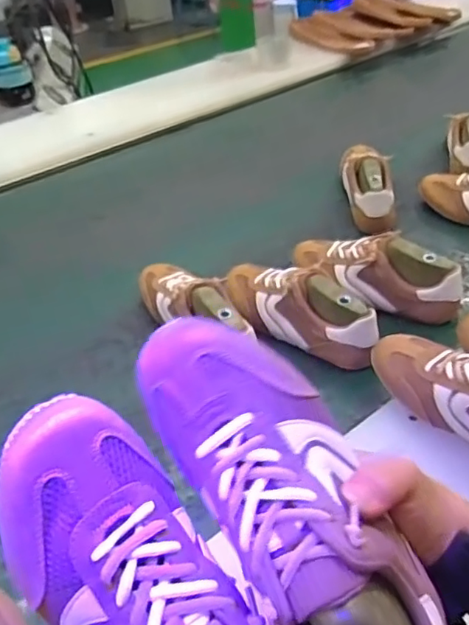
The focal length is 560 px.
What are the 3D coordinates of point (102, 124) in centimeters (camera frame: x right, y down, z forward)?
(-28.2, -40.3, 121.3)

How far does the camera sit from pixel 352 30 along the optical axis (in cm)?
166.2

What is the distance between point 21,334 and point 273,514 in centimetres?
62.7

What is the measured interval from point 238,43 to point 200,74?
71.7 centimetres

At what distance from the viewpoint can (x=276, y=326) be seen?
735 millimetres

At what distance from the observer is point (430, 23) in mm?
1653

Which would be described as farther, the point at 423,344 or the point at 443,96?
the point at 443,96

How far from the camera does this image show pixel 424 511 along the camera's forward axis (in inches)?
13.22

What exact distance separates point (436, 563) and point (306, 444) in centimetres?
12.9

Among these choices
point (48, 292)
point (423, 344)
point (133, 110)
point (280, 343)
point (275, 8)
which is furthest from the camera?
point (275, 8)

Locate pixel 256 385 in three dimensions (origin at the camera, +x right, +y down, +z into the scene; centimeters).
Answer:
(1.2, 3.9, 30.4)

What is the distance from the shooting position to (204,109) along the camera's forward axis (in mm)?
1294

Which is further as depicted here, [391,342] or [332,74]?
[332,74]

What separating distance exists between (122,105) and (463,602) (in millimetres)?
1251

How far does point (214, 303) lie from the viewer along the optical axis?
681mm

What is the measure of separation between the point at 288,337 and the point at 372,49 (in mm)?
1160

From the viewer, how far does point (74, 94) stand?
5.861 feet

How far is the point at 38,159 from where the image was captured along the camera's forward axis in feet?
3.682

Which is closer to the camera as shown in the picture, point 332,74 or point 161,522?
point 161,522

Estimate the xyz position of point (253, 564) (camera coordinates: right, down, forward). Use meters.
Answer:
(0.009, 0.122, 0.271)

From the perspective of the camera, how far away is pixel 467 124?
3.355ft

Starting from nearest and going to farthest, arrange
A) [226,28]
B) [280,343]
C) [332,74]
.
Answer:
[280,343] < [332,74] < [226,28]

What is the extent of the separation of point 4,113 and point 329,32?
0.948 meters
